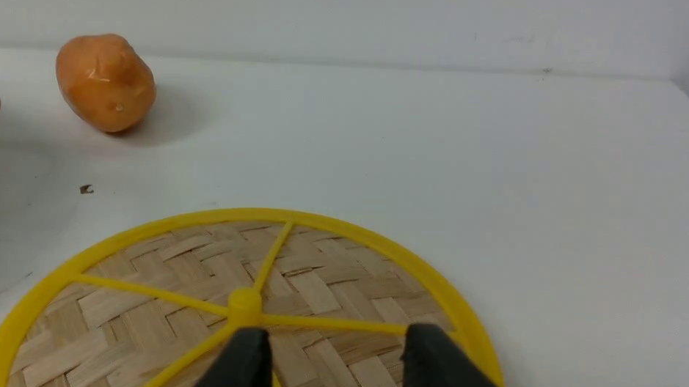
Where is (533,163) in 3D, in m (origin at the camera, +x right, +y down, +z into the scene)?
(0.129, -0.021, 0.464)

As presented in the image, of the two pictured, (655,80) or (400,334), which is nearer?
(400,334)

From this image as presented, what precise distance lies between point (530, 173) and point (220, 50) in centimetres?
29.5

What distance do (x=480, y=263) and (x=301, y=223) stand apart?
4.02 inches

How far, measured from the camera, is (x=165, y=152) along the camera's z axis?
0.454 meters

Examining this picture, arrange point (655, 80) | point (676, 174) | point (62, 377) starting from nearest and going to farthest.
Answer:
point (62, 377)
point (676, 174)
point (655, 80)

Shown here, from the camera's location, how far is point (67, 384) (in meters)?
0.265

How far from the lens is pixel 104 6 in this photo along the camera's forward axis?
1.870 feet

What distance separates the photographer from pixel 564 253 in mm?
385

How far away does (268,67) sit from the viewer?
0.575m

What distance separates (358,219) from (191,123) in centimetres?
16.4

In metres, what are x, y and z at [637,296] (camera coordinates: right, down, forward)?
(0.154, 0.055, 0.359)

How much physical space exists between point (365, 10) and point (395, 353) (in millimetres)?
353

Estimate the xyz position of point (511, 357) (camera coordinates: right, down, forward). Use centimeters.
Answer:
(7.9, 7.8, 31.9)

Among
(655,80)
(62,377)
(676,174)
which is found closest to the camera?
(62,377)

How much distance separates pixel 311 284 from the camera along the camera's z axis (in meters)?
0.318

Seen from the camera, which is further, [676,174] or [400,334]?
[676,174]

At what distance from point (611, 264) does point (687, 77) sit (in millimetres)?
285

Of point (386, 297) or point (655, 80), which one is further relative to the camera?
point (655, 80)

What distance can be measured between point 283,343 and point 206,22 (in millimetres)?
374

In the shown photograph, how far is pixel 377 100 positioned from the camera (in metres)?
0.533

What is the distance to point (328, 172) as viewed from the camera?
17.48 inches

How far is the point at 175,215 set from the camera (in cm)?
39.8
